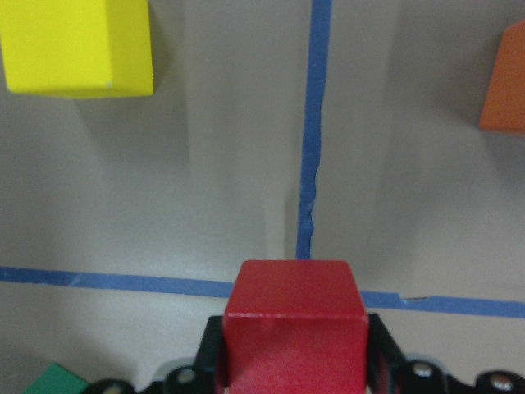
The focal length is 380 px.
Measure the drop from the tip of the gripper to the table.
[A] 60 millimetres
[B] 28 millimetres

A

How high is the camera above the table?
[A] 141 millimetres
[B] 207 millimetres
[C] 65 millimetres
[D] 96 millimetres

B

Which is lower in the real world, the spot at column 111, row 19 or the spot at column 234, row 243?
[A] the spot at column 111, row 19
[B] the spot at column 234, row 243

B

